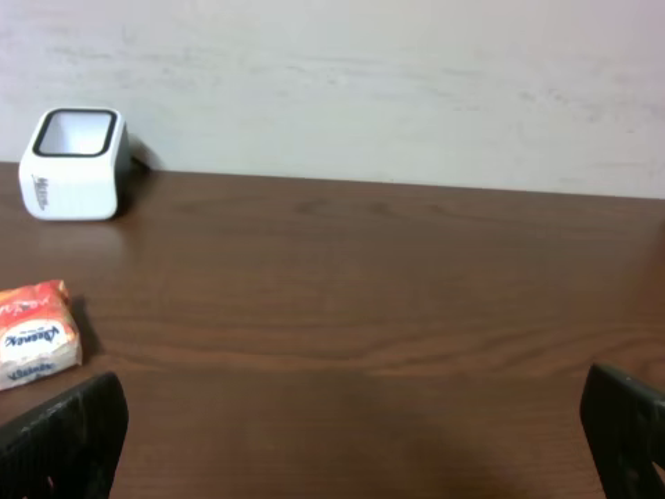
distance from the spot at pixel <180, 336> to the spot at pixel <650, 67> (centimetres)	63.6
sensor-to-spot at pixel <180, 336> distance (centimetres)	34.2
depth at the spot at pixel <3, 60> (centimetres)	53.2
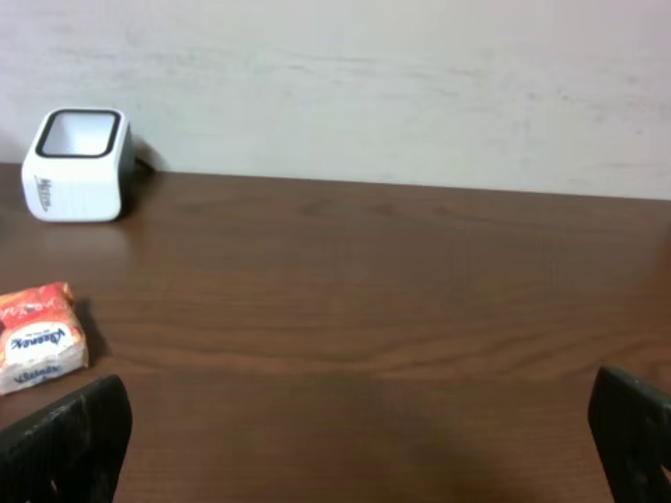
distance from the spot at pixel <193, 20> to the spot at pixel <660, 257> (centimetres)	59.1
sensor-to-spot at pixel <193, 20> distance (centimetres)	51.7
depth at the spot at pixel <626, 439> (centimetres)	8.2
